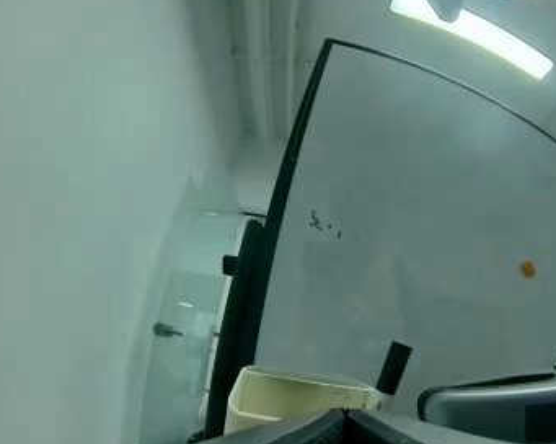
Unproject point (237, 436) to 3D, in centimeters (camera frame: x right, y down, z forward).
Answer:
(-1.9, 7.2, 6.7)

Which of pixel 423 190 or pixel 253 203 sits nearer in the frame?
pixel 423 190

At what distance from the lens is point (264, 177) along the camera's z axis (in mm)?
3051

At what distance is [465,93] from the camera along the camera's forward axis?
556 millimetres

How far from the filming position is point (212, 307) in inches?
96.31

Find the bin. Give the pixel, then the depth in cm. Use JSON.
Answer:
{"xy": [291, 395], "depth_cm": 18.5}

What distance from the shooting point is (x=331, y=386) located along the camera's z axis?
0.613ft

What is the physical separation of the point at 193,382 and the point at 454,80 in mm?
2746

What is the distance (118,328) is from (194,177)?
139.3cm

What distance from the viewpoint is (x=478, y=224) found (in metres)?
0.340

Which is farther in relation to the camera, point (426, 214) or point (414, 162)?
point (414, 162)

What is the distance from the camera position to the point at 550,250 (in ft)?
1.034

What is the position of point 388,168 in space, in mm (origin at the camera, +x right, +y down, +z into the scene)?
(178, -96, 391)

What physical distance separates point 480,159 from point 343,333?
47.5 cm

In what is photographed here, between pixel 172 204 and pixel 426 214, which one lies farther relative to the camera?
pixel 172 204

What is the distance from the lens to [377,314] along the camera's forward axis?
271 millimetres

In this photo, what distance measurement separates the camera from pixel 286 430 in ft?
0.227

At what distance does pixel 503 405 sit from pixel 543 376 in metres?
0.059
